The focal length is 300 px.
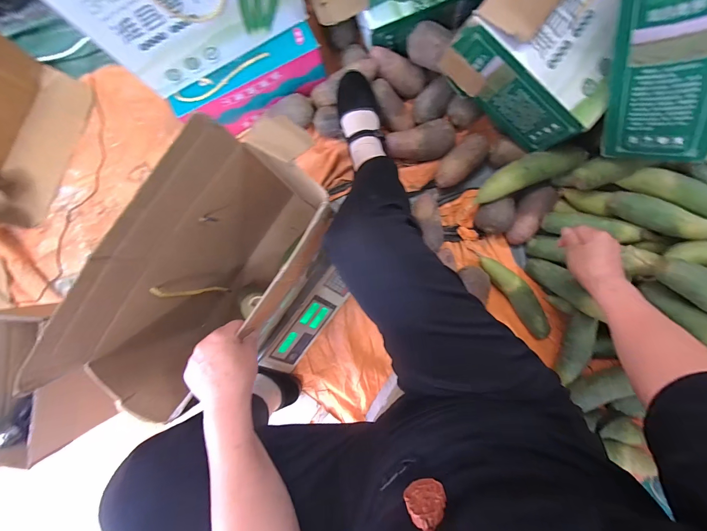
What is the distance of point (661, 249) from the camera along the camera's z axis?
1.863 feet

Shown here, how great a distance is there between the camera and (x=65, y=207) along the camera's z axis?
2.619ft

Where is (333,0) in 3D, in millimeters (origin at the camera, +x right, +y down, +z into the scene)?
(-40, -544, 609)

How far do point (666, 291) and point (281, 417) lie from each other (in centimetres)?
82.9

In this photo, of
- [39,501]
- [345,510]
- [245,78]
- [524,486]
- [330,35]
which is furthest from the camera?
[39,501]

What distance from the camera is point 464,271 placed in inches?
26.10

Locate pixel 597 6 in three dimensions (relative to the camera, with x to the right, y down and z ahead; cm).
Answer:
(39.7, -42.1, 48.3)

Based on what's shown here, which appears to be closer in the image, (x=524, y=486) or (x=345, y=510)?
(x=524, y=486)

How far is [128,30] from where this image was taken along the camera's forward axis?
492mm

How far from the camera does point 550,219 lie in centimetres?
62.5

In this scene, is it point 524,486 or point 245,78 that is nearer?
point 524,486

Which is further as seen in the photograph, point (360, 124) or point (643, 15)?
point (360, 124)

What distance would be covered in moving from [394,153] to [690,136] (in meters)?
0.475

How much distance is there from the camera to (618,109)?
48.0 cm

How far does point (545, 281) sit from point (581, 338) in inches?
5.21

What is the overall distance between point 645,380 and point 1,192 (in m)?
1.373

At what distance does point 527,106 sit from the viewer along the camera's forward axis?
0.537 m

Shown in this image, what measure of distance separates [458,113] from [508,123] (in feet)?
0.397

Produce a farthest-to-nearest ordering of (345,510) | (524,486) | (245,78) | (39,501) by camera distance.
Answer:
(39,501)
(245,78)
(345,510)
(524,486)

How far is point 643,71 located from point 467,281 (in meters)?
0.424

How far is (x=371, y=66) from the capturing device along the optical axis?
0.634 metres

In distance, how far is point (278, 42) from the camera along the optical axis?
0.622 m

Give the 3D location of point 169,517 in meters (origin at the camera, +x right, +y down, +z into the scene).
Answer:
(-0.210, 0.289, 0.340)
